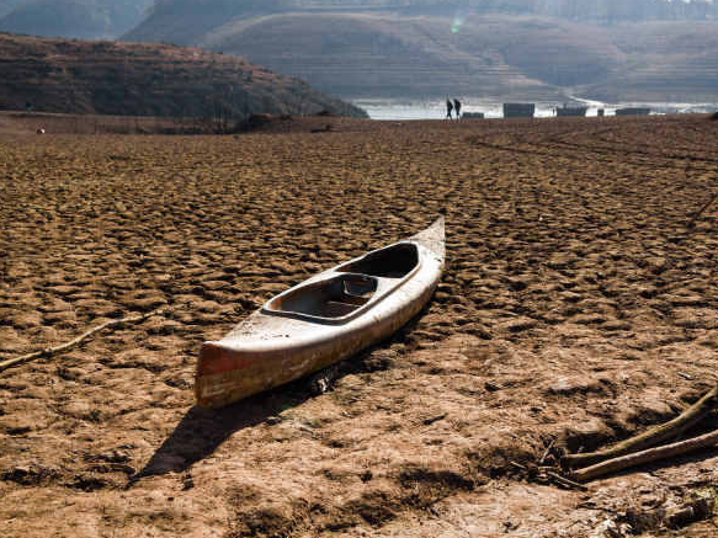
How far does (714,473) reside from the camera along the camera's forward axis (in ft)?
9.54

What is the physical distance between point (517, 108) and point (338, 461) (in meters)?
53.6

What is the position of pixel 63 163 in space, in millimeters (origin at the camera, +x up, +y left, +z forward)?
(2212, 6151, 14131)

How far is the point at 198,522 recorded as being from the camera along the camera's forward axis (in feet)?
8.84

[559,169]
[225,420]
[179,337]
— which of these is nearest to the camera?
[225,420]

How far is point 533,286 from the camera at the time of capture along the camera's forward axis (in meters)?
5.62

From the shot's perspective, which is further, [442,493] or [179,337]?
[179,337]

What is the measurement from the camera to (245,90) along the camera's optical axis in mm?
62024

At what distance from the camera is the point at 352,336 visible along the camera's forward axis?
4.14 meters

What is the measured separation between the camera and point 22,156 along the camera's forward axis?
50.6 ft

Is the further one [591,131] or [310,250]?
[591,131]

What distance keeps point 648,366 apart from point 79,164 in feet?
42.0

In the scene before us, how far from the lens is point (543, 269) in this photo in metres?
6.08

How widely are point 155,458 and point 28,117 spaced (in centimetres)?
3957

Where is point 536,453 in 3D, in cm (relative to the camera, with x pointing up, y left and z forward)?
(-89, -85, 317)

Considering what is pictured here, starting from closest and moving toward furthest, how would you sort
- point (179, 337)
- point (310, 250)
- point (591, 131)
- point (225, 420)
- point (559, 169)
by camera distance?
point (225, 420)
point (179, 337)
point (310, 250)
point (559, 169)
point (591, 131)

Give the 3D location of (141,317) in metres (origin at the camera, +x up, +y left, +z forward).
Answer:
(-0.36, 1.62, 5.04)

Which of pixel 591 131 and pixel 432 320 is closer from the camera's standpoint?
pixel 432 320

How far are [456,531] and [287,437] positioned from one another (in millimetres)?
1085

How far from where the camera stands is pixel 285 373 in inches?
148

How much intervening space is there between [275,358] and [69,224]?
543cm

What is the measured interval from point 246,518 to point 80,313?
303 cm

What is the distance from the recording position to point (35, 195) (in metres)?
10.0
